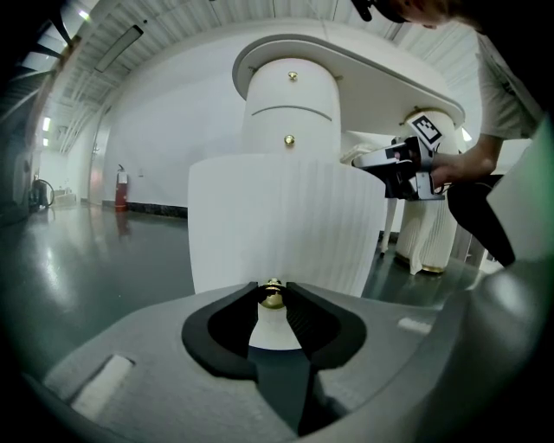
Operator: What is the depth value of point (355,127)? Use a full sentence.
Robot: The camera sees point (355,127) at a depth of 646 mm.
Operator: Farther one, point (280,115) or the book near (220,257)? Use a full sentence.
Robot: I'd need a view that shows the book, and this one doesn't.
Operator: At which pixel can you see a small brass drawer knob, and how far away, in mm?
Robot: (273,297), 98 mm
